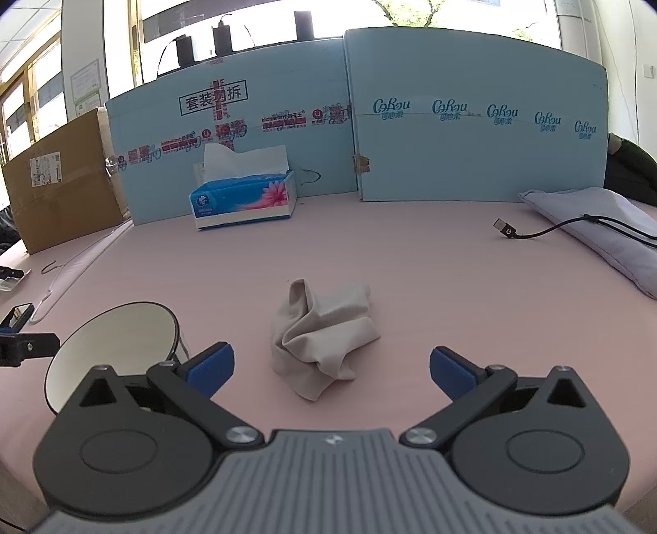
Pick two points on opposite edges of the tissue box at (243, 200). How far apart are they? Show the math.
Actual size ~ 6.9 cm
Opposite edges: (240, 177), (246, 222)
Apparent size = sqrt((246 - 240)**2 + (222 - 177)**2) = 45 px
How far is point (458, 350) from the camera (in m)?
0.201
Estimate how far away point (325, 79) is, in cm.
43.5
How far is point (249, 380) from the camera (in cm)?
19.8
